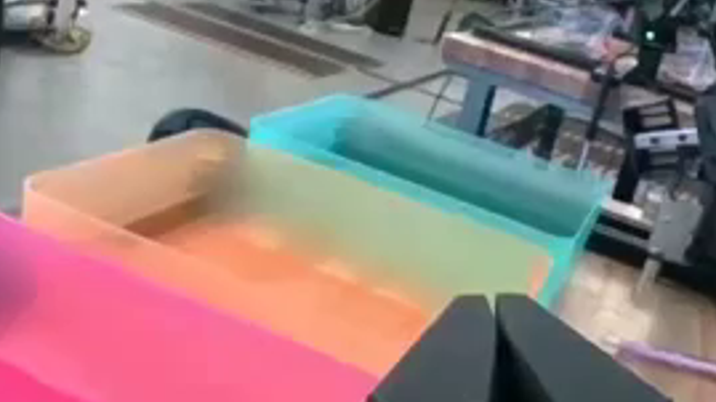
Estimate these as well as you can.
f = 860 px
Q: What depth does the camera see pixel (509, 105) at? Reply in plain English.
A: It's roughly 2.202 m from the lens.
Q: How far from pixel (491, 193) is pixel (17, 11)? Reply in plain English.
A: ~3.591 m
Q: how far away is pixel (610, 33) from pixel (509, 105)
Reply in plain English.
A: They're about 0.358 m apart.
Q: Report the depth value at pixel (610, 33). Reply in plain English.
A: Roughly 2.266 m.
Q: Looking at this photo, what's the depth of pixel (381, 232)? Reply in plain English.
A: Close to 0.571 m.
